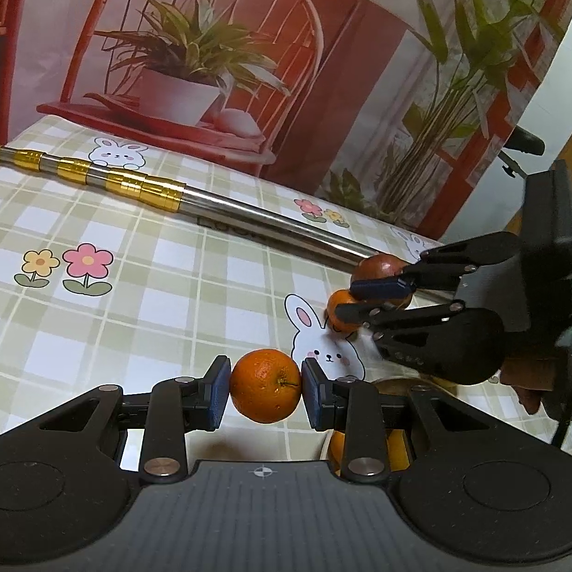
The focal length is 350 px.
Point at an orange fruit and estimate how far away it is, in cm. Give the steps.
Pixel: (266, 378)
Endpoints: (265, 348), (265, 423)
Size in pixels = 423 - 348 = 75 px
True size ~ 3.3 cm
Depth = focal length * true size / size in pixels = 350 * 3.3 / 75 = 15.4 cm
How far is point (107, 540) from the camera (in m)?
0.04
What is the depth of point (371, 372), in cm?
28.1
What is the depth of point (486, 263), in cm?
20.1
